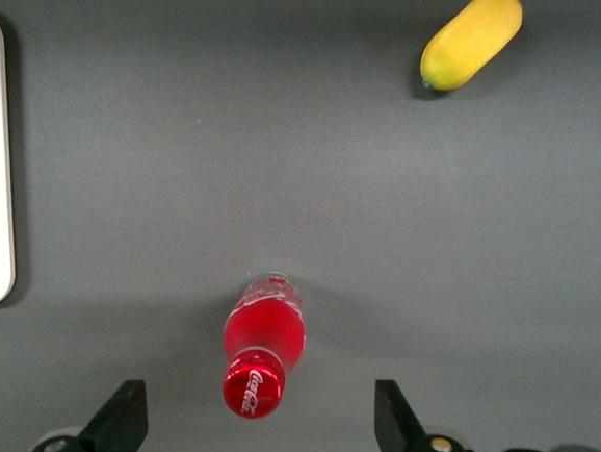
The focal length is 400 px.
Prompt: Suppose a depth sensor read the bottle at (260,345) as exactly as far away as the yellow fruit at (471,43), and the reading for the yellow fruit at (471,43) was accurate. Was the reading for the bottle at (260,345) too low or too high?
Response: too high

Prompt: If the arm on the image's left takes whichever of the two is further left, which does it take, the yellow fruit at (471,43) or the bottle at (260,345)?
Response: the bottle

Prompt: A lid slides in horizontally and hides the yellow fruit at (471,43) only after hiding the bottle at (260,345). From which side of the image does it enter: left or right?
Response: left

